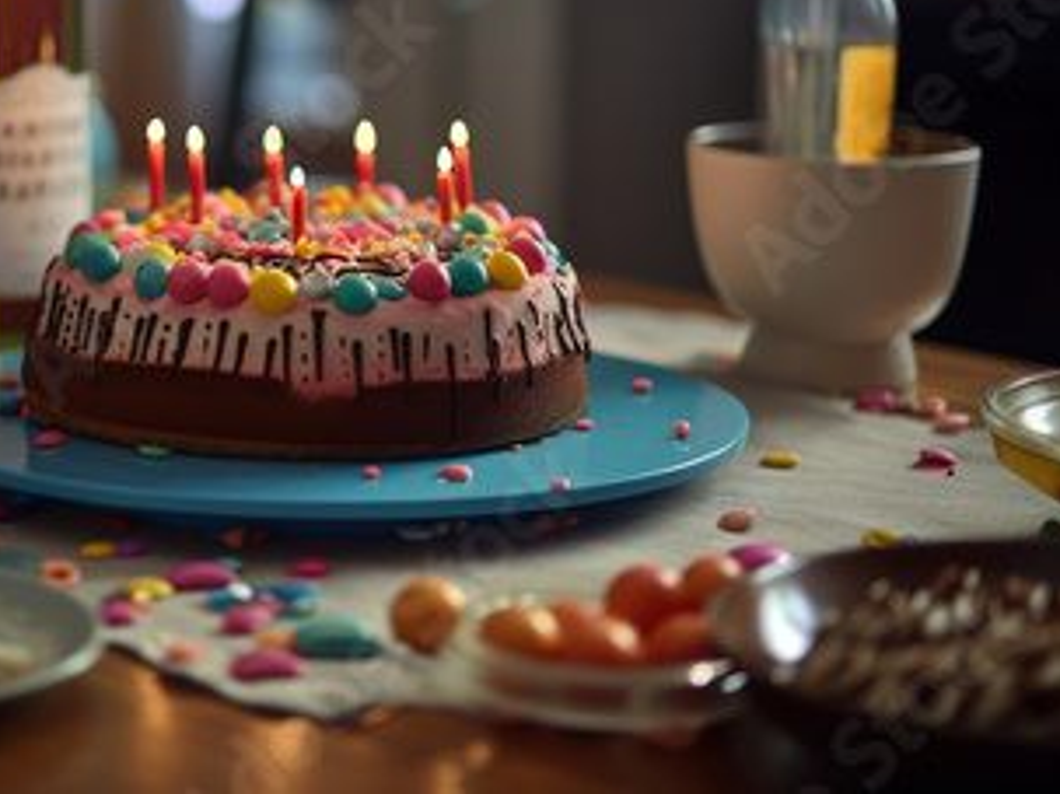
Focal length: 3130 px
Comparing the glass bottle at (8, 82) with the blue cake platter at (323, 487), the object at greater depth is the glass bottle.
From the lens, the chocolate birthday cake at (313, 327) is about 1.30 m away.
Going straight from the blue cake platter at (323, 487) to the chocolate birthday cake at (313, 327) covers 0.08 m.
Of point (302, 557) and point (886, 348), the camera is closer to point (302, 557).
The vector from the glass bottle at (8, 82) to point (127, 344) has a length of 0.24 m.
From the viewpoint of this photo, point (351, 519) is 1.22 m away.
